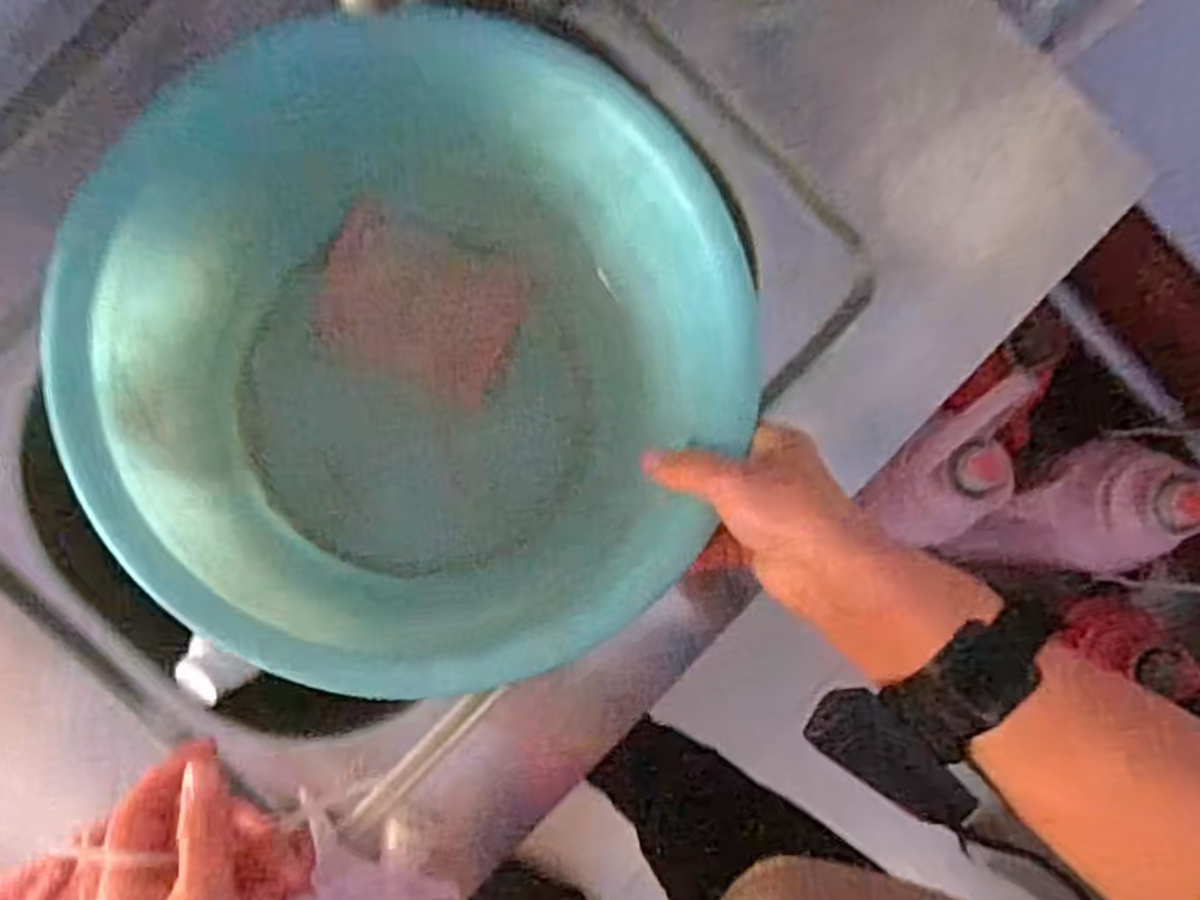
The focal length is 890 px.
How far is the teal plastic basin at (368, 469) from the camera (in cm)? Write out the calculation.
Edges: (41, 352), (759, 352)
Real size ≈ 40.7 cm
Apparent size = 759 - 41 = 718 px
Depth = focal length · real size / apparent size = 890 · 40.7 / 718 = 50.4 cm
